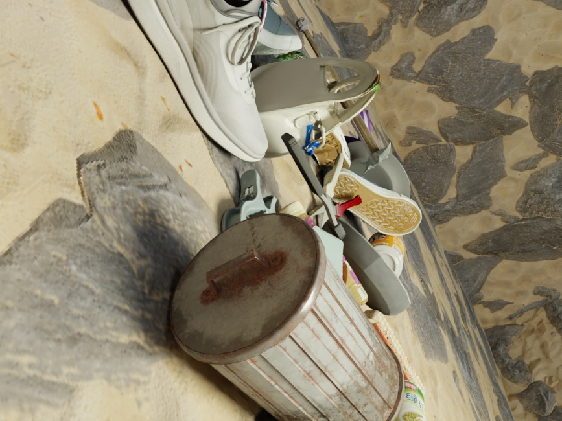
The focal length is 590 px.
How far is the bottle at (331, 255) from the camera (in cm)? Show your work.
Edge pixels: (287, 204), (367, 300)
Physical span parallel to the image plane ~ 16.9 cm
Apparent span = sqrt((367 - 287)**2 + (300 - 204)**2) = 125 px
Depth = focal length * physical span / apparent span = 590 * 16.9 / 125 = 79.8 cm
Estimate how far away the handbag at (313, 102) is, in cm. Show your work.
Edge pixels: (251, 80), (380, 80)
Physical span parallel to the image plane ~ 18.1 cm
Apparent span = 380 - 251 = 129 px
Depth = focal length * physical span / apparent span = 590 * 18.1 / 129 = 82.8 cm
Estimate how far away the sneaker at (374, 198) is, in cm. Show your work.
Edge pixels: (334, 185), (420, 223)
Physical span parallel to the image plane ~ 18.8 cm
Apparent span = sqrt((420 - 334)**2 + (223 - 185)**2) = 94 px
Depth = focal length * physical span / apparent span = 590 * 18.8 / 94 = 118.0 cm
